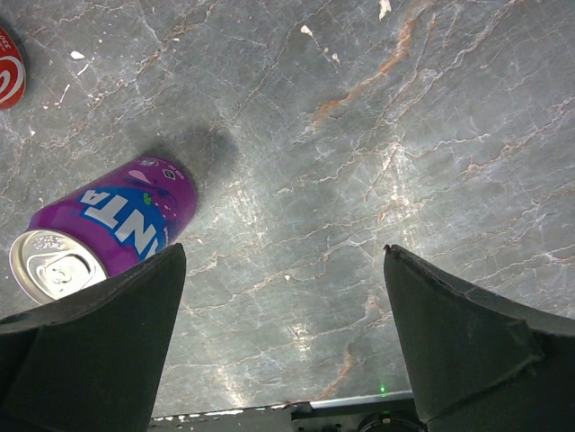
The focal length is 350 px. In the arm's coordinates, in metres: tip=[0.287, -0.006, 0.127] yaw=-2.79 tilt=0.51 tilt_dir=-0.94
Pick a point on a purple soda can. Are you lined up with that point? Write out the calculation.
Purple soda can: at (86, 238)
Spot straight below the gripper: (308, 177)
Offset right in the picture ~ -0.099 m
Offset up in the picture ~ -0.003 m
Picture right, in the arm's axes = (cos(yaw), sin(yaw)) = (cos(-2.79), sin(-2.79)) = (-0.939, -0.344)
Picture up, in the arm's axes = (-sin(yaw), cos(yaw)) = (0.344, -0.939)
Move = offset right * picture right + offset up * picture up = -0.099 * (-0.939, -0.344) + (-0.003) * (0.344, -0.939) = (0.092, 0.037) m
Goal = tip + move = (0.287, -0.006) + (0.092, 0.037) = (0.379, 0.031) m
Distance to move = sqrt(0.092**2 + 0.037**2) = 0.099 m
Lined up (within 0.02 m)? 0.099 >= 0.02, so no
